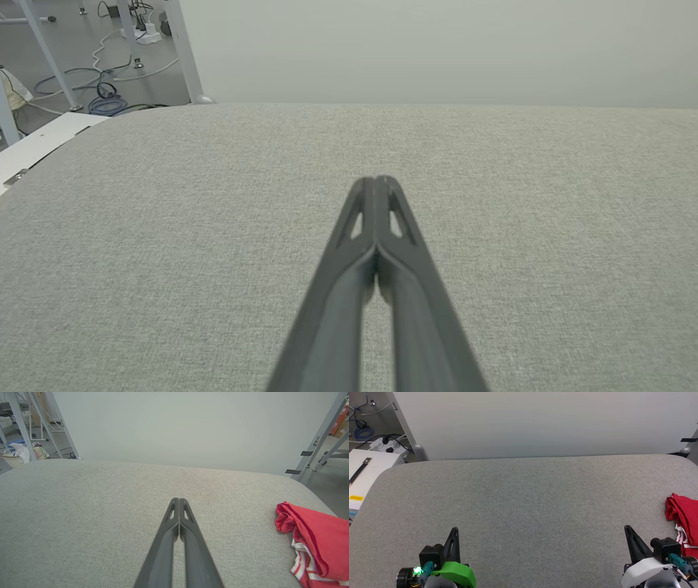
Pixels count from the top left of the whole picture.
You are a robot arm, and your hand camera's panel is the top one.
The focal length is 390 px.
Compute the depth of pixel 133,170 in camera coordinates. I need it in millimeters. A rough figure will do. 363 mm.
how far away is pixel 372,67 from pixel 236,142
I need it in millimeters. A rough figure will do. 357 mm.
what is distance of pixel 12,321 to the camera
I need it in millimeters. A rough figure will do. 245 mm.
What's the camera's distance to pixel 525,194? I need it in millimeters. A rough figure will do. 309 mm.
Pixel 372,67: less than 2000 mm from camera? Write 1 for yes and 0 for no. 1
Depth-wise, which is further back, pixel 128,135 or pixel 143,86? Pixel 143,86.
